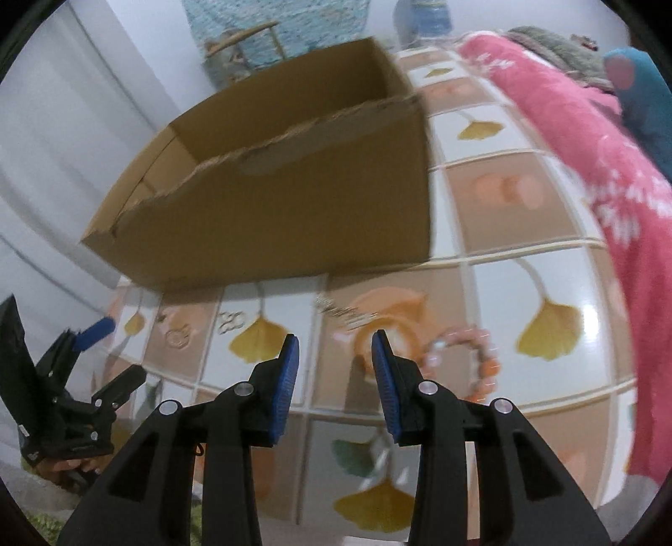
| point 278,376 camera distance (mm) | 89 |
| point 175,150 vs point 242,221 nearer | point 242,221 |
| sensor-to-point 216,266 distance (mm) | 185 |
